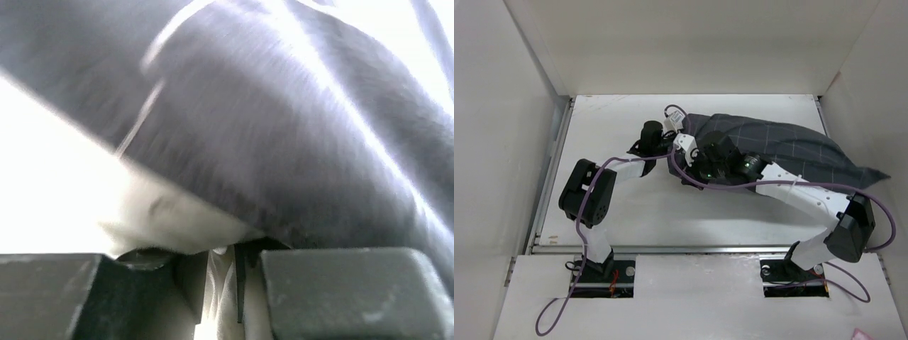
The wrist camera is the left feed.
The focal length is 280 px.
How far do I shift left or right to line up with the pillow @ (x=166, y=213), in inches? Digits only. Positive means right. -0.5
